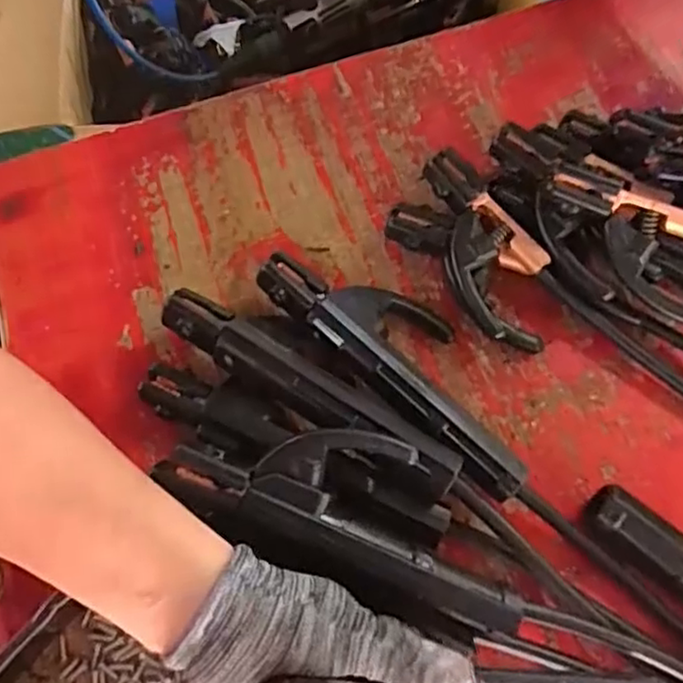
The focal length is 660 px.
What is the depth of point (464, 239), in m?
0.43
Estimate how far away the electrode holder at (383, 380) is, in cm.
42.1
